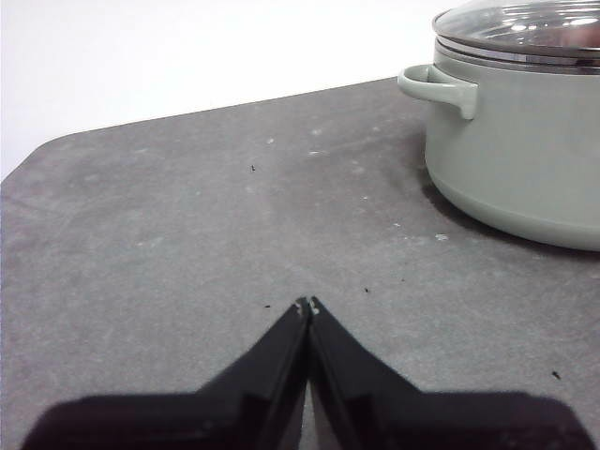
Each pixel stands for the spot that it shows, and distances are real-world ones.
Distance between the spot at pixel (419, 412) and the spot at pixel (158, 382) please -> Approximately 25.3 centimeters.
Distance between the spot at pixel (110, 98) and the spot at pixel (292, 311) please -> Approximately 71.1 centimeters.
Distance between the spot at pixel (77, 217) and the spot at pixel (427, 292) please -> Approximately 37.6 centimeters.
